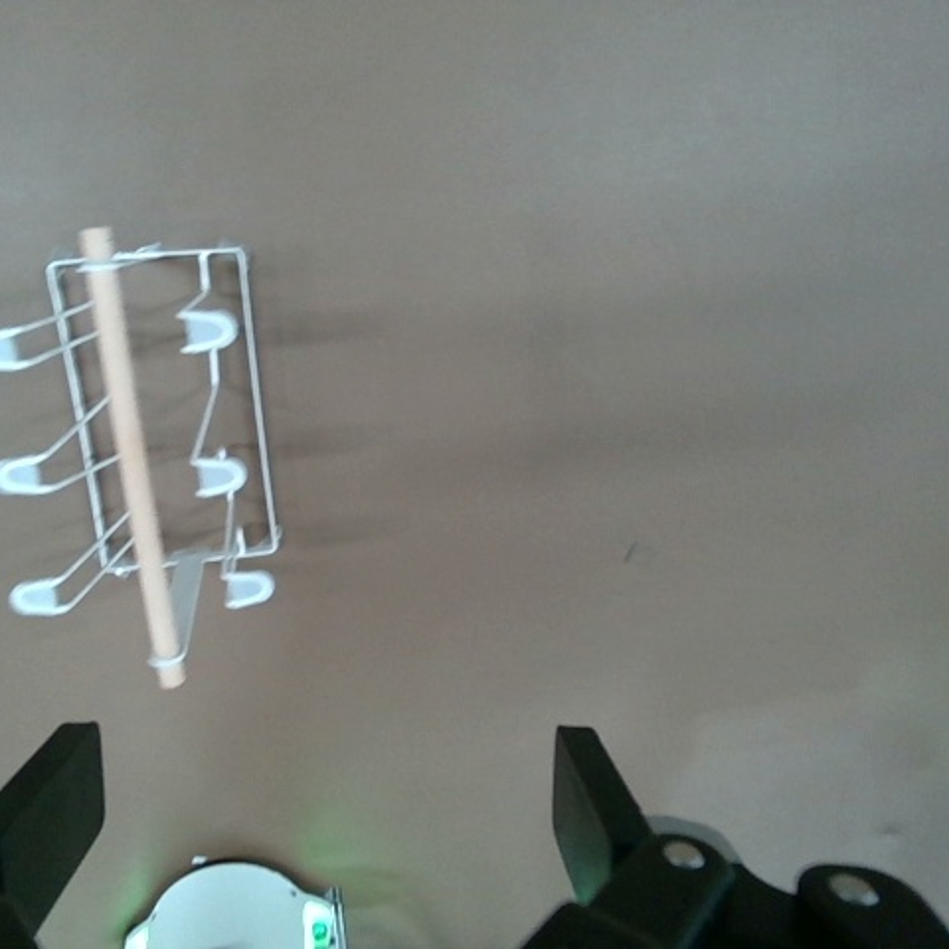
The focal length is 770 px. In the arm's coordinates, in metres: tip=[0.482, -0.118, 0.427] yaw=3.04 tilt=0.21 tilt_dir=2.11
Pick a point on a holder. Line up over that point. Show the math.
Holder: pixel (133, 475)
Spot straight below the gripper: (287, 422)
Error right in the picture: about -0.083 m
Error up in the picture: about 0.007 m (as if seen from straight overhead; perspective puts the point's pixel below the landing spot)
Picture right, in the arm's axes = (cos(yaw), sin(yaw)) = (cos(3.04), sin(3.04)) = (-0.995, 0.101)
Picture up, in the arm's axes = (-sin(yaw), cos(yaw)) = (-0.101, -0.995)
Move = error right * picture right + error up * picture up = -0.083 * (-0.995, 0.101) + 0.007 * (-0.101, -0.995) = (0.082, -0.015) m
New position = tip + move = (0.482, -0.118) + (0.082, -0.015) = (0.564, -0.133) m
Distance to move = sqrt(0.082^2 + (-0.015)^2) = 0.083 m
Lined up already (within 0.02 m)? 0.083 >= 0.02, so no
